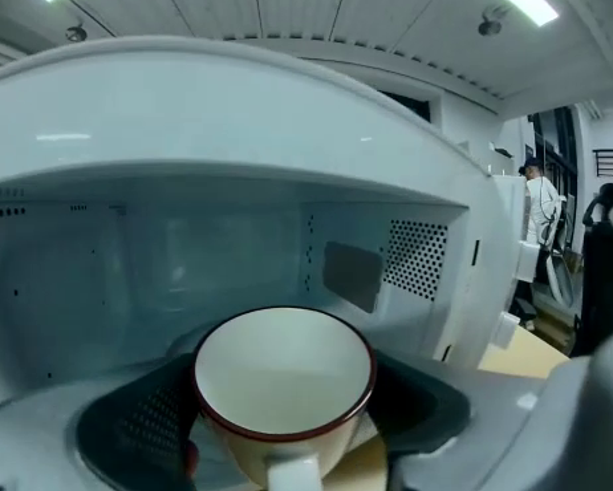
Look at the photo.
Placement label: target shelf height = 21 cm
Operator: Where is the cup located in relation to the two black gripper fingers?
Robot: Between the gripper fingers
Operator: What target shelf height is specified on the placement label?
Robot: 21 cm
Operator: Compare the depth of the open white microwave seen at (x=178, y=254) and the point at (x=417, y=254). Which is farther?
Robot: It would be the open white microwave seen at (x=178, y=254).
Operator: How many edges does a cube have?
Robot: Twelve edges
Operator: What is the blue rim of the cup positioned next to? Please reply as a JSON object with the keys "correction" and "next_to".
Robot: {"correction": "The rim of the cup is dark red, not blue.", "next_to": "black gripper fingers"}
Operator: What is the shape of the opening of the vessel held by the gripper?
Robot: The opening of the vessel is round.
